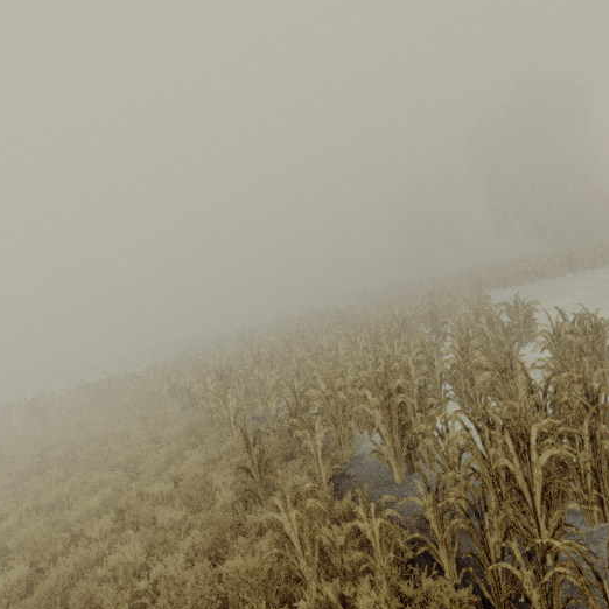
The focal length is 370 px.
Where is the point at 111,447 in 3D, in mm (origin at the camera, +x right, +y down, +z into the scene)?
(-6201, 4586, 12090)

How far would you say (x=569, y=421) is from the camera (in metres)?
4.66

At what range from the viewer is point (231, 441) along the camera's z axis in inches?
368

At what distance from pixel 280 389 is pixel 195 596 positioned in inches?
329

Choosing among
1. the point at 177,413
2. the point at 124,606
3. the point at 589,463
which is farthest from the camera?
the point at 177,413

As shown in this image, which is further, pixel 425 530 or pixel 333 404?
pixel 333 404

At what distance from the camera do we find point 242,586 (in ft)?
15.1

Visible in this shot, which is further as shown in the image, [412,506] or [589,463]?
[412,506]

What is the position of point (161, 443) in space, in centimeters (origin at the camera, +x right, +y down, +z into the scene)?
(-454, 442, 1195)

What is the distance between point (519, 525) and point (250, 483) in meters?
5.30

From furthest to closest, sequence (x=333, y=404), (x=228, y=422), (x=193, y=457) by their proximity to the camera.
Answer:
1. (x=228, y=422)
2. (x=193, y=457)
3. (x=333, y=404)

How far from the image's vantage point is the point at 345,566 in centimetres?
484

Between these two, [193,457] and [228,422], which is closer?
[193,457]

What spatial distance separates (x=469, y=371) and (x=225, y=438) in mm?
6679

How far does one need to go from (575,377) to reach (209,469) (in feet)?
25.2

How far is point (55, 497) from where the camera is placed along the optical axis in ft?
31.9

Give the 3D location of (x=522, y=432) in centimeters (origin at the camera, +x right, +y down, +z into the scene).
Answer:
(245, 144, 425)

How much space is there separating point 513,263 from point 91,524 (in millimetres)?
30965

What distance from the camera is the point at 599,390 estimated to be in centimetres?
505

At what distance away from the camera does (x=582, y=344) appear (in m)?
8.58
